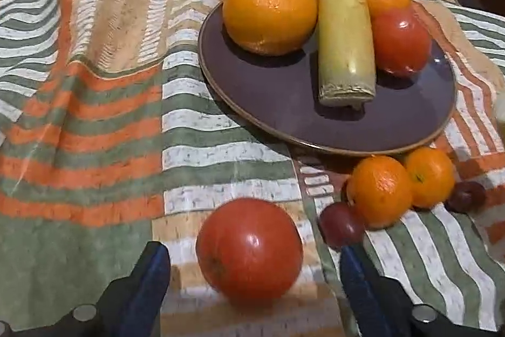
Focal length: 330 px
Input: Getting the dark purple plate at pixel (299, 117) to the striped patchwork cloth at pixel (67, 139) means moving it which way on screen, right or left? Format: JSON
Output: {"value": "left"}
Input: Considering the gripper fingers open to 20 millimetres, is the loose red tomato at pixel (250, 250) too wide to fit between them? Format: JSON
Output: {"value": true}
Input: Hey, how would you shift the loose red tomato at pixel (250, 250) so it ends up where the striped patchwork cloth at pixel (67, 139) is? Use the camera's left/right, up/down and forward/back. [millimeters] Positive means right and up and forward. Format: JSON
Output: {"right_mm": -113, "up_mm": 48, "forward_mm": 55}
